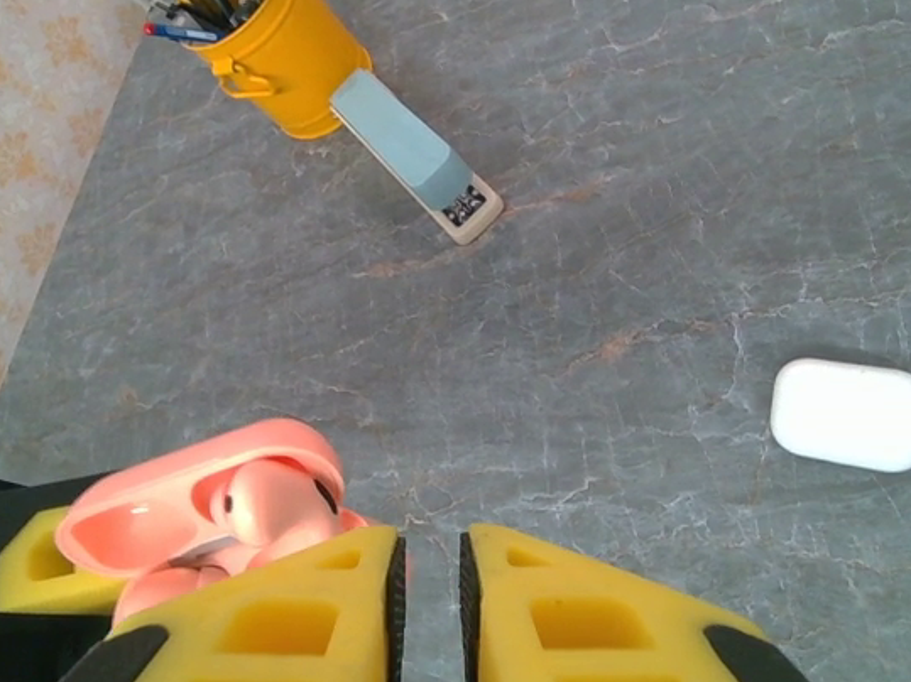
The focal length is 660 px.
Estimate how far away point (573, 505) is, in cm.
34.2
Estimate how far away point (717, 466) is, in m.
0.318
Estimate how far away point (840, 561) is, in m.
0.284
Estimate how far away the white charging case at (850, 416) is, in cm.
28.5
